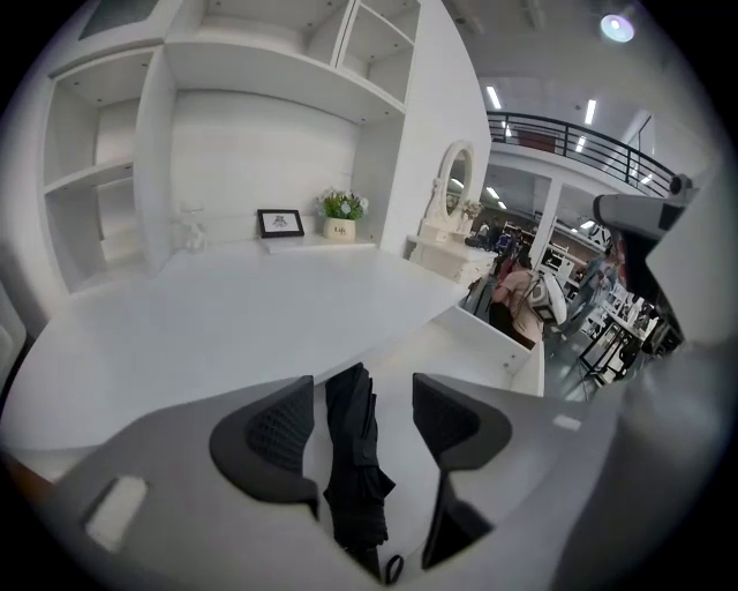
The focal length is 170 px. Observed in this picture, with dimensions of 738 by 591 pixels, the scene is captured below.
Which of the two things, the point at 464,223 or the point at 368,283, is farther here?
the point at 464,223

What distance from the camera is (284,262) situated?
411mm

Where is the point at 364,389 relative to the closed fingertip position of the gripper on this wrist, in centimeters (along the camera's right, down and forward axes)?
(-0.5, 9.0, 12.6)

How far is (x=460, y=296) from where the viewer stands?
1.349ft

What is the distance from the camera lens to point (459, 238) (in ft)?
4.64

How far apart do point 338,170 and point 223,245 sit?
530mm

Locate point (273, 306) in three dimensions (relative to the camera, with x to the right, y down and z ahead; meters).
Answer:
(-0.140, 0.023, 0.256)

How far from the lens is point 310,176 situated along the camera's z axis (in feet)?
1.91

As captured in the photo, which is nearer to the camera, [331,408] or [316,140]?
[331,408]

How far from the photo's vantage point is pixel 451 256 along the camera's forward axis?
976 millimetres

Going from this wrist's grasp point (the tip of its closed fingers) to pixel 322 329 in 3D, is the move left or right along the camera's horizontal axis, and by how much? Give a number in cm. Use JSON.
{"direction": "left", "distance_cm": 6.4}

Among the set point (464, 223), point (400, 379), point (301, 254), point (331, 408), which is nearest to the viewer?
point (331, 408)

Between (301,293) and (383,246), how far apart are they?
0.46 meters

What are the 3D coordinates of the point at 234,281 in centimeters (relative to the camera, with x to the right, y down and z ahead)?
(-25.4, -2.2, 29.9)

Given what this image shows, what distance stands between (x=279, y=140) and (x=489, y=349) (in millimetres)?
909

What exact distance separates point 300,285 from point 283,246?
23.0 centimetres

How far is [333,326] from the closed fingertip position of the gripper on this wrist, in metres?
0.14

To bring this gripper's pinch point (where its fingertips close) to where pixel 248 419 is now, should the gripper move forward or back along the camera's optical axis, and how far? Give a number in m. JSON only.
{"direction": "back", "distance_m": 0.064}

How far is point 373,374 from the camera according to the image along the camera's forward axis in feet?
1.07

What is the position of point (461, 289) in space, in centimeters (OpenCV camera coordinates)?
(27.9, -0.8, 45.4)

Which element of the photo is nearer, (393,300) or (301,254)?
(393,300)

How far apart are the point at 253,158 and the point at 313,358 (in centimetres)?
63.9

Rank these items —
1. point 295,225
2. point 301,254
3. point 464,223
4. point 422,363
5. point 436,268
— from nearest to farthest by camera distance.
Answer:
1. point 422,363
2. point 301,254
3. point 295,225
4. point 436,268
5. point 464,223

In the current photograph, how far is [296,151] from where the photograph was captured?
0.50 meters

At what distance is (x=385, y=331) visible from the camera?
0.25 m

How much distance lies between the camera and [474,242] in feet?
4.55

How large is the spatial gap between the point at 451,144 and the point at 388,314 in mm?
1480
